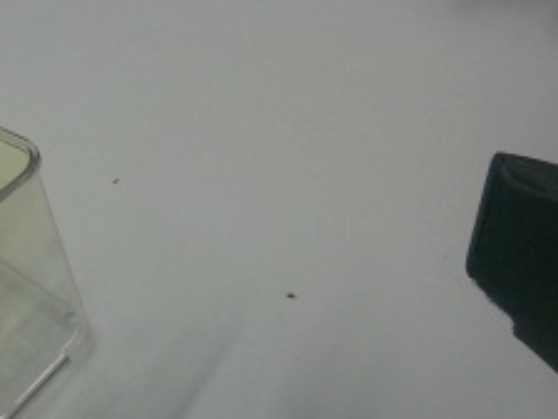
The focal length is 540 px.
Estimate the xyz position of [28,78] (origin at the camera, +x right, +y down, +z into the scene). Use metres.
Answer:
(-0.147, -0.078, 0.296)

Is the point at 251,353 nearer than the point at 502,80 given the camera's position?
Yes

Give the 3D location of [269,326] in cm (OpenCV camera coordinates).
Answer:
(-0.4, 3.9, 18.4)

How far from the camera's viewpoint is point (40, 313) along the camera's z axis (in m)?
0.149

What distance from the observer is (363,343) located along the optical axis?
182mm

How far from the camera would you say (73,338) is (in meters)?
0.172

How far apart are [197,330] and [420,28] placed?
24.6cm

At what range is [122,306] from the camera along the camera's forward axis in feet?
0.611

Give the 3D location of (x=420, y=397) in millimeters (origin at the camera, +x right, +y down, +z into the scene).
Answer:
(40, 55, 170)

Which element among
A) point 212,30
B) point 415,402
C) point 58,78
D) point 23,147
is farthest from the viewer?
point 212,30

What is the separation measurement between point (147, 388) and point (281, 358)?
4.3cm

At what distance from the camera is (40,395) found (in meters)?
0.160

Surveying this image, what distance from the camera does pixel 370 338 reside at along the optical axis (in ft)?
0.601

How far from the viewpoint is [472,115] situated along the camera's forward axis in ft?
0.904

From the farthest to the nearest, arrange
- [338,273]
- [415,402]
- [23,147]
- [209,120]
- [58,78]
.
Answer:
[58,78] → [209,120] → [338,273] → [415,402] → [23,147]

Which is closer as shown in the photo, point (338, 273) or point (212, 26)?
point (338, 273)

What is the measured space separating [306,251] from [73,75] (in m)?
0.183

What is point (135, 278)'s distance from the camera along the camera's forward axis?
195 mm

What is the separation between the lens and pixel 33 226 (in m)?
0.127

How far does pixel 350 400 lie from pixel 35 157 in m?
0.114

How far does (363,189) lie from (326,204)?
19 millimetres

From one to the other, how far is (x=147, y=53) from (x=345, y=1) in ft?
0.465

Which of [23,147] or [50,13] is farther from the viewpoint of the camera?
[50,13]
